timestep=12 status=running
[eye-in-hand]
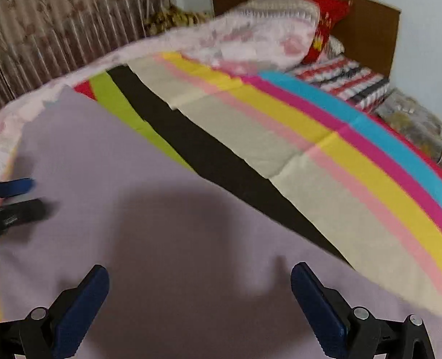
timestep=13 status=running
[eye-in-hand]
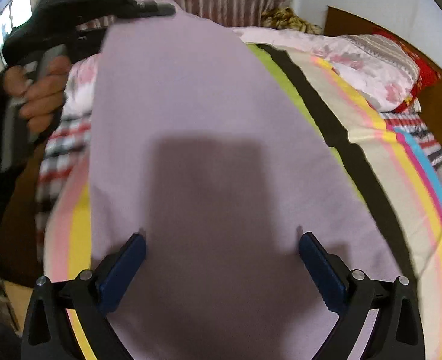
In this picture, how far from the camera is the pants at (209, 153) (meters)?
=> Around 0.147 m.
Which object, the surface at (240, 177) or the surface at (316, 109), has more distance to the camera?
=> The surface at (316, 109).
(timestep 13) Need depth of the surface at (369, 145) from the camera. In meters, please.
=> Around 0.180 m.
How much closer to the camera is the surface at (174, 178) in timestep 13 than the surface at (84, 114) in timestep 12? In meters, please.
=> 0.168 m.
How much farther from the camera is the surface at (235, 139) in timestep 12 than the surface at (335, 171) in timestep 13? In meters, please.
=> 0.099 m.
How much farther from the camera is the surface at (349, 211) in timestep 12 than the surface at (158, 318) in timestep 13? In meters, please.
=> 0.088 m.
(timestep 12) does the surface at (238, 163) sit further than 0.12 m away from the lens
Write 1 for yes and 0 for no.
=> 1
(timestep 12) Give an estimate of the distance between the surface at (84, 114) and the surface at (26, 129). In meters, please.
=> Around 0.164 m.
